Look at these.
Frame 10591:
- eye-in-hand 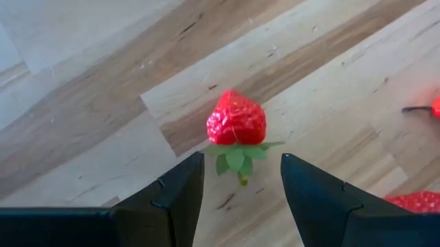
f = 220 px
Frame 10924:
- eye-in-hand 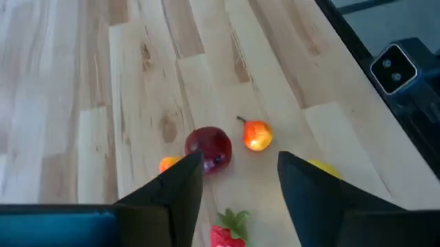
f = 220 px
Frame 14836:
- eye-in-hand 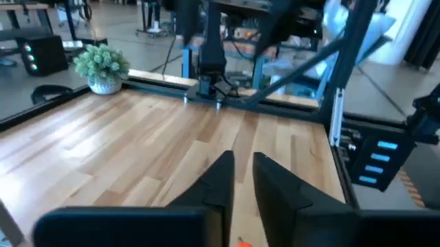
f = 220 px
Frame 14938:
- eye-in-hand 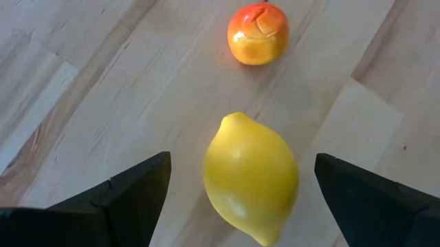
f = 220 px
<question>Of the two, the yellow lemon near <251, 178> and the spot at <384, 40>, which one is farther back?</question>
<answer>My answer is the spot at <384, 40>.</answer>
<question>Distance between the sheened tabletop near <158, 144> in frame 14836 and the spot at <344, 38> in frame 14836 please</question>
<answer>Estimated: 0.510 m.</answer>
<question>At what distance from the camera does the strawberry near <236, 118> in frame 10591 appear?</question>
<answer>About 0.109 m.</answer>
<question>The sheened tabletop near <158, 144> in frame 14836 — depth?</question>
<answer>It's about 0.505 m away.</answer>
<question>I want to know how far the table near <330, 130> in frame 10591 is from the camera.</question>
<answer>I'd estimate 0.139 m.</answer>
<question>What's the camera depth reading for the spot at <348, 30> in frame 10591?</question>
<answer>Roughly 0.149 m from the viewpoint.</answer>
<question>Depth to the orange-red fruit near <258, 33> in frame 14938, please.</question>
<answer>I'd estimate 0.108 m.</answer>
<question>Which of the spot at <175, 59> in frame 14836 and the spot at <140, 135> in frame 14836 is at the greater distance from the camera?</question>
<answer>The spot at <175, 59> in frame 14836 is the more distant one.</answer>
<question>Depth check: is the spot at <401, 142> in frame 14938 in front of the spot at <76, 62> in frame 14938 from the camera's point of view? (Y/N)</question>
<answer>N</answer>
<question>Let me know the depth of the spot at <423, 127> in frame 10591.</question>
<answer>Estimated at 0.143 m.</answer>
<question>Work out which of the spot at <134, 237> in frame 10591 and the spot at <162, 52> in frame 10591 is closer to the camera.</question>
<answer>That would be the spot at <134, 237> in frame 10591.</answer>
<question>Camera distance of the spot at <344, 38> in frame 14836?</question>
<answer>I'd say 0.536 m.</answer>
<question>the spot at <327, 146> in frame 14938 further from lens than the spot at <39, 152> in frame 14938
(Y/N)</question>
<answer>Y</answer>
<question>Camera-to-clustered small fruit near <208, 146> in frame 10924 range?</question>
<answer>It's about 0.206 m away.</answer>
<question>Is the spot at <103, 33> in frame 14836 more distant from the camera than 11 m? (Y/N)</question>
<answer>N</answer>
